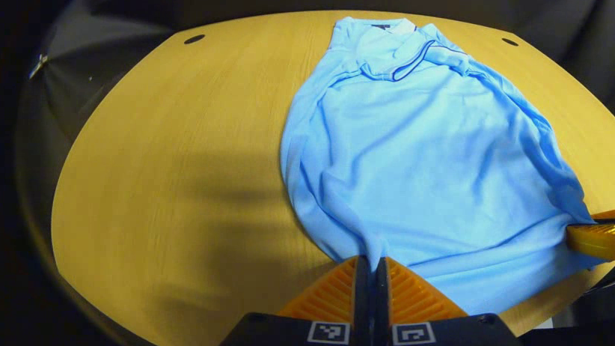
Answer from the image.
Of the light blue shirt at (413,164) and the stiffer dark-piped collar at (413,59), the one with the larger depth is the stiffer dark-piped collar.
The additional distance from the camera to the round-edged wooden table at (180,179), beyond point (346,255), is 6 cm.
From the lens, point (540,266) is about 10 cm away.
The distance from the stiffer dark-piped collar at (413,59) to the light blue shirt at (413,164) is 20 cm.
